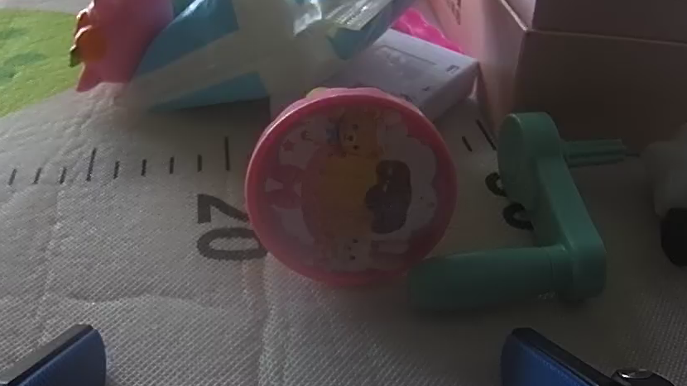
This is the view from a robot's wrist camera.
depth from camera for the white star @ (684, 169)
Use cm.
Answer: ~18.5cm
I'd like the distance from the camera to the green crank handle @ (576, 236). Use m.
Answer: ~0.161m
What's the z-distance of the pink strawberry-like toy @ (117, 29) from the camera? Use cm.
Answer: ~22.8cm
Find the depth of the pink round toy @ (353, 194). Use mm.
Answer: ~159mm
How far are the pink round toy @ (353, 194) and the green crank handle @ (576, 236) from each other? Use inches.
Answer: ~2.5in
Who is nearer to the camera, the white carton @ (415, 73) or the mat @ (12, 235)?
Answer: the mat
